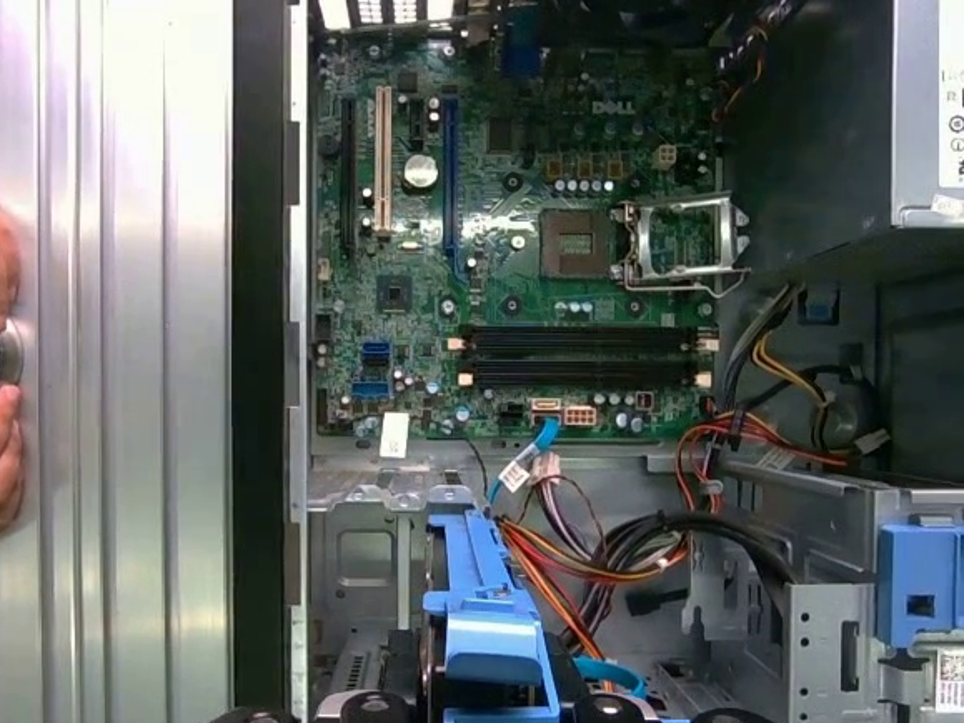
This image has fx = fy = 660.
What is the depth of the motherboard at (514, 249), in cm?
39.5
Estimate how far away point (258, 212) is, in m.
0.243
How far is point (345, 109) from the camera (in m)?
0.391
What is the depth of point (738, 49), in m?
0.383
